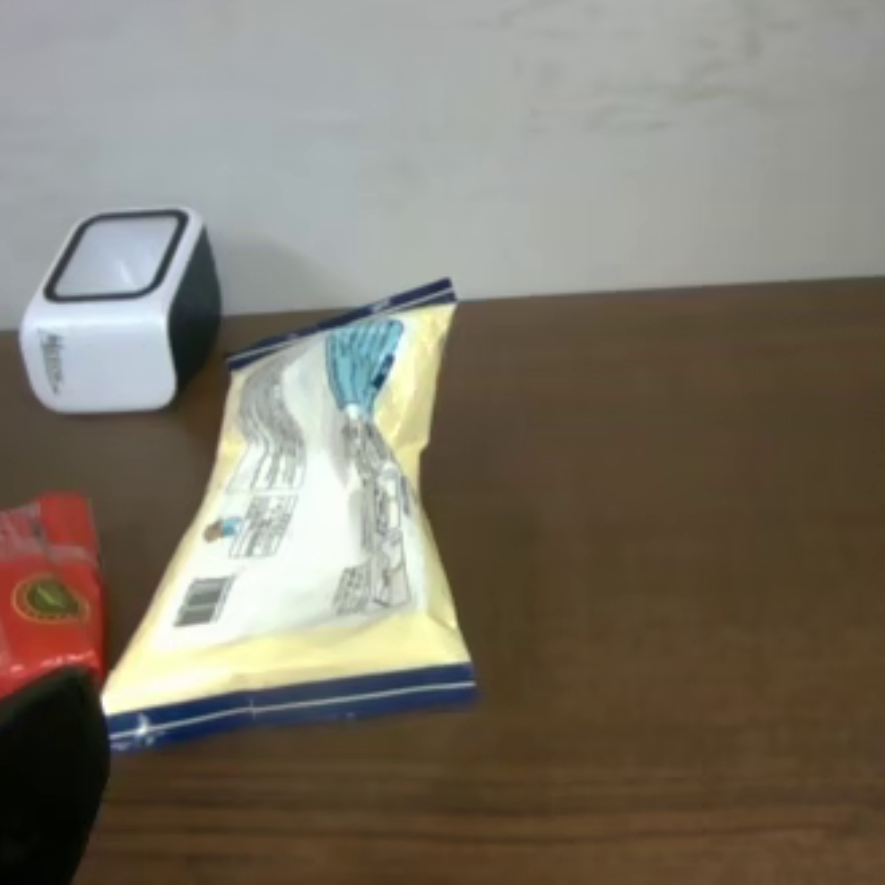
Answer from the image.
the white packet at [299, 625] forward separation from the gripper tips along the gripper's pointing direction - 17.9 cm
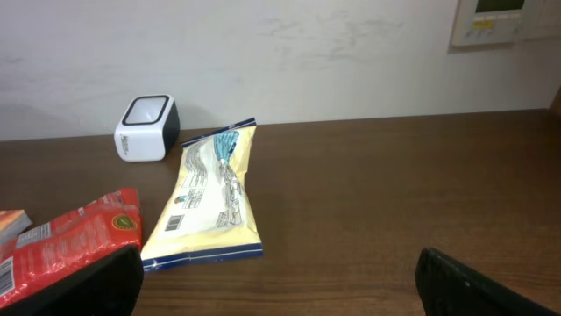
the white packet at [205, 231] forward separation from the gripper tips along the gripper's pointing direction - 17.9 cm
